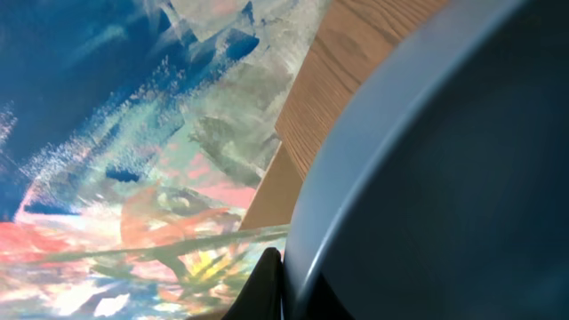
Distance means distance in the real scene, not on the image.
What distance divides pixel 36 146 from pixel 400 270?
56.7 centimetres

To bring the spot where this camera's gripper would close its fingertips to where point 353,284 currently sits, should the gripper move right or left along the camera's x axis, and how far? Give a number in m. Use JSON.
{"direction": "right", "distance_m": 0.026}

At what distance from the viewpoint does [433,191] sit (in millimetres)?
108

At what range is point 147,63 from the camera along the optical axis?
43.0 cm

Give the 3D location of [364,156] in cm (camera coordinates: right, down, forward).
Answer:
(1.5, -0.1, 5.7)

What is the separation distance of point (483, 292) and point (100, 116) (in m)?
0.528

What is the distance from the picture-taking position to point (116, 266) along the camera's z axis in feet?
2.544

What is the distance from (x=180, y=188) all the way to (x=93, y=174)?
0.170 metres

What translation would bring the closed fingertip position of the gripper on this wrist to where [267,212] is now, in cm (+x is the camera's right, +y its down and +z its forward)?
(-5.7, 12.0, 75.2)

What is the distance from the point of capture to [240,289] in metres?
1.220

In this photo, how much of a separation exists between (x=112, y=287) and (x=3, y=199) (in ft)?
1.503

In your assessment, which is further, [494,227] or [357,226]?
[494,227]

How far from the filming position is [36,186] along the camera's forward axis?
1.671ft

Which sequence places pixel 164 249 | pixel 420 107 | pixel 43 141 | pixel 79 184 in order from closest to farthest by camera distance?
1. pixel 420 107
2. pixel 43 141
3. pixel 79 184
4. pixel 164 249

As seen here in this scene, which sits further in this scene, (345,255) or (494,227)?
(494,227)

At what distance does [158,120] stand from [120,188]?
0.618 feet

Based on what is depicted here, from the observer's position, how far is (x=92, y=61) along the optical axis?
40.1cm

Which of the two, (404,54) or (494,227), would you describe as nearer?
(404,54)

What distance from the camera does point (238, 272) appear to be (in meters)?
1.091

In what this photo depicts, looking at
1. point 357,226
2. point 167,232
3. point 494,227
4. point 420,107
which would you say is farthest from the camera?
point 167,232

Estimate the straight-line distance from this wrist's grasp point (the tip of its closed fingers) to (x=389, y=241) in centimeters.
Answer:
4.3

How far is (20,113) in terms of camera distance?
41.4cm

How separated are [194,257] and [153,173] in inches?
16.03

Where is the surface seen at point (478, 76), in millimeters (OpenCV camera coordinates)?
(59, -26, 88)

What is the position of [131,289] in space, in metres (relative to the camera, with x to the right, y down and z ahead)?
(-0.486, 0.403, 0.893)

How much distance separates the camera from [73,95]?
423 millimetres

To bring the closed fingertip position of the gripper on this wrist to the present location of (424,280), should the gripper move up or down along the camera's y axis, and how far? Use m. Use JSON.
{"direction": "down", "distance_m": 0.019}
